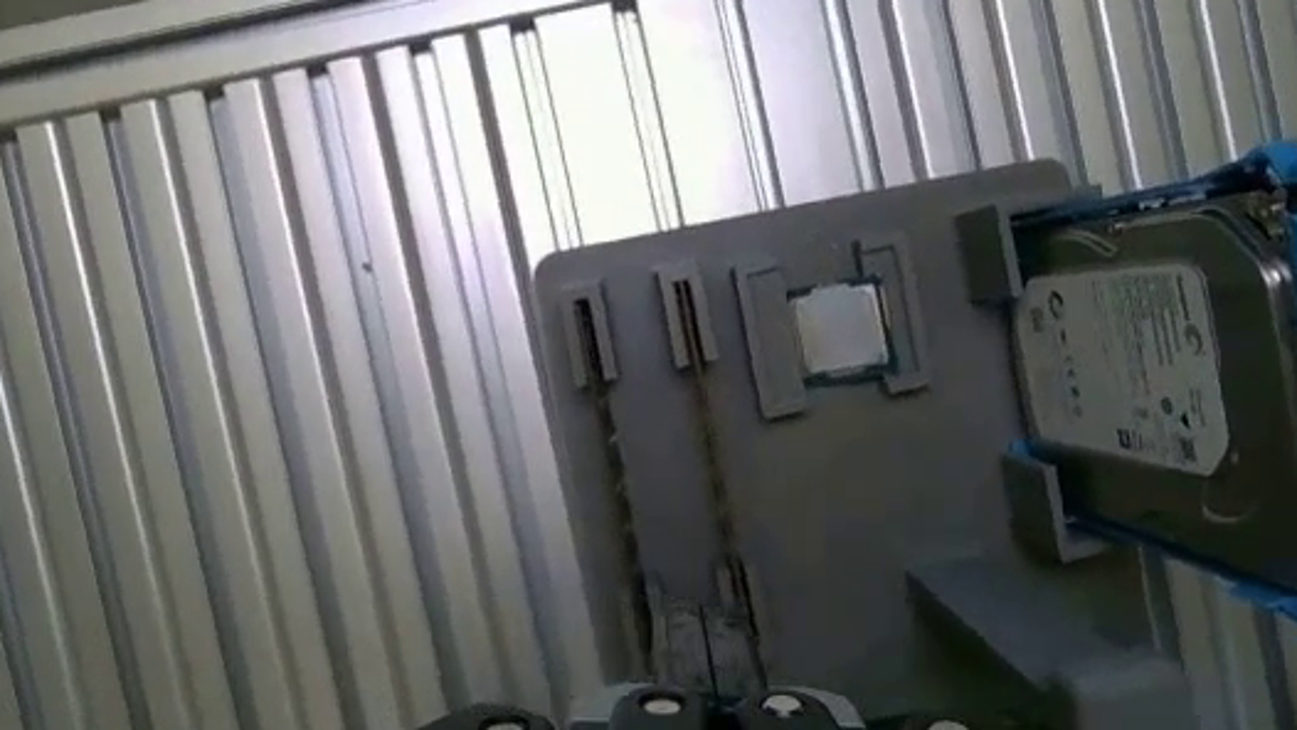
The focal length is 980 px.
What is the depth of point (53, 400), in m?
0.366
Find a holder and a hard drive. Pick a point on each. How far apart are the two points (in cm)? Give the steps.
Holder: at (827, 496), depth ≈ 36.7 cm
Hard drive: at (1160, 398), depth ≈ 27.5 cm
Offset in the image plane ≈ 8.8 cm
Depth offset = 36.7 - 27.5 = 9.2 cm
Total distance = √(offset in the image plane² + depth offset²) = √(8.8² + 9.2²) = 12.7 cm
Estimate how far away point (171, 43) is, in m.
0.368
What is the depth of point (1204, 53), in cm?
37.7
